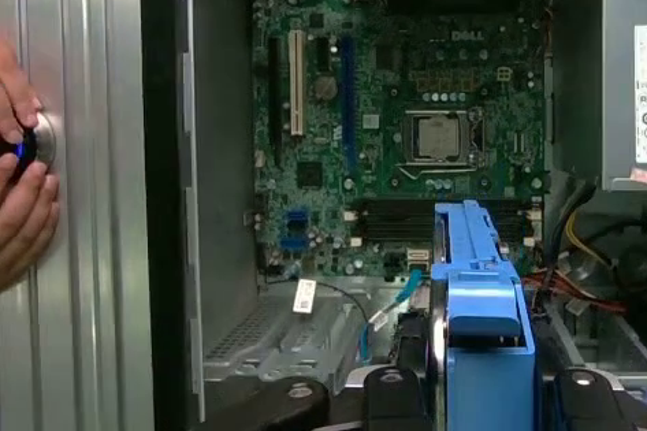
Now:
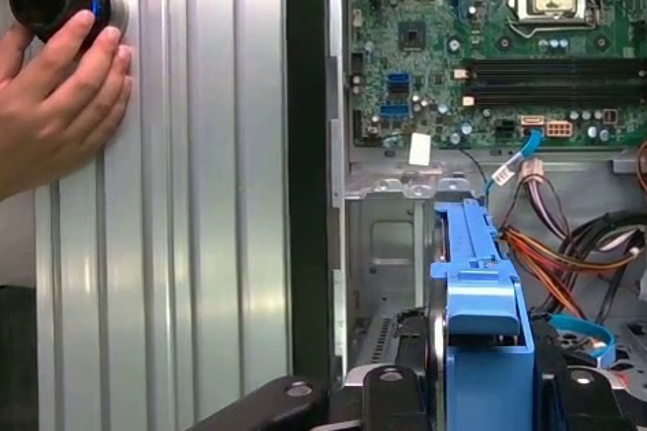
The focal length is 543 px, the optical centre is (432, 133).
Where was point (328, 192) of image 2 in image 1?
[186, 382]
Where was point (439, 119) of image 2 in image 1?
[335, 251]
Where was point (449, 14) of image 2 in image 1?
[343, 155]
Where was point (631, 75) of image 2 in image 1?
[510, 214]
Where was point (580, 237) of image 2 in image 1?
hidden
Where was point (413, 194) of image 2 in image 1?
[265, 378]
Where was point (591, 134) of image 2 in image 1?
hidden
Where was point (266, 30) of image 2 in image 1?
hidden
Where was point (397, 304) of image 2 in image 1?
hidden
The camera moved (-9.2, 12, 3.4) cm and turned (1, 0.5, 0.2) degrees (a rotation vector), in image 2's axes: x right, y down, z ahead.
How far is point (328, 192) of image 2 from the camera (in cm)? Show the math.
In image 1: (186, 382)
Lens distortion: small
With the camera's turn undone = (186, 382) rotated by (-1, -0.5, -0.2) degrees = (179, 395)
Disparity in y = 395 − 192 = 203 px
Pixels from centre = 395 − 133 = 262 px
Depth = (focal length × move down − pixels from centre × move ahead) ÷ disparity = (543 × 12 − 262 × 3.4) ÷ 203 = (6516 − 890.8) ÷ 203 = 5625.2 ÷ 203 = 27.7 cm
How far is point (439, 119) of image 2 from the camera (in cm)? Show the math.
In image 1: (335, 251)
Lens distortion: small
With the camera's turn undone = (335, 251) rotated by (-1, -0.5, -0.2) degrees = (330, 262)
Disparity in y = 262 − 119 = 143 px
Pixels from centre = 262 − 133 = 129 px
Depth = (focal length × move down − pixels from centre × move ahead) ÷ disparity = (543 × 12 − 129 × 3.4) ÷ 143 = (6516 − 438.6) ÷ 143 = 6077.4 ÷ 143 = 42.5 cm
